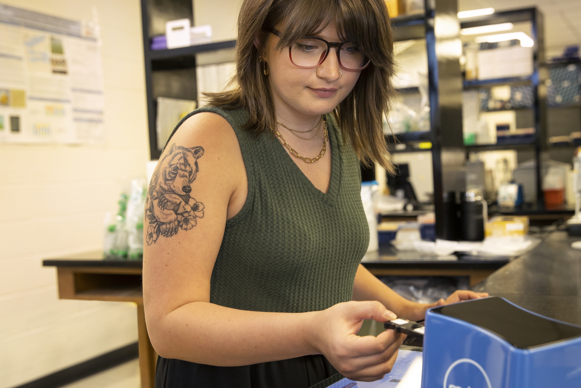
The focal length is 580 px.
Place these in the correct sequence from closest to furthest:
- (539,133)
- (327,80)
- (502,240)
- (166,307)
(166,307), (327,80), (502,240), (539,133)

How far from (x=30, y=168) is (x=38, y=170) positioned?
56 mm

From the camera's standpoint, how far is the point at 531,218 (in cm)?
473

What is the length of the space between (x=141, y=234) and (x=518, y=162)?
21.8 feet

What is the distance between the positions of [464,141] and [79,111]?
253 centimetres

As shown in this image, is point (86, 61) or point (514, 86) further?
point (514, 86)

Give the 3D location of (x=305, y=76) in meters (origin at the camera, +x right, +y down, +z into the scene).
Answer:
(0.03, -0.21, 1.05)

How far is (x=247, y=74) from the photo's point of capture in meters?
1.11

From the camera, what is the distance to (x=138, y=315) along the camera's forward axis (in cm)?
265

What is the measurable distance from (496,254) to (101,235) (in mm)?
2833

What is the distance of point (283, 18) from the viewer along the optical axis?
1038 millimetres

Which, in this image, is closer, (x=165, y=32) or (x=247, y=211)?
(x=247, y=211)

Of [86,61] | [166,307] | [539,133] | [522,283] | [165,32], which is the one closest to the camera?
[166,307]

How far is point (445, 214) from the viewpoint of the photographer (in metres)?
2.79

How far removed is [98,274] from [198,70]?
135cm

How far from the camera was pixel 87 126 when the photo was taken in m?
4.06

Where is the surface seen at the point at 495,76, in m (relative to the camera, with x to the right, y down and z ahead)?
(1.90, -1.09, 5.36)

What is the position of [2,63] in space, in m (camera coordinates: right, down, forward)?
(-1.68, -0.76, 3.51)

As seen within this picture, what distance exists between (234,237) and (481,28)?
6187 mm

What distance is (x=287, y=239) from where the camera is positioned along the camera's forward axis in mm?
1024

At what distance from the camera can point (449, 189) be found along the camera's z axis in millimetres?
2925

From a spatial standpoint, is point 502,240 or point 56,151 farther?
point 56,151

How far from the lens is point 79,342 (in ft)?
12.9
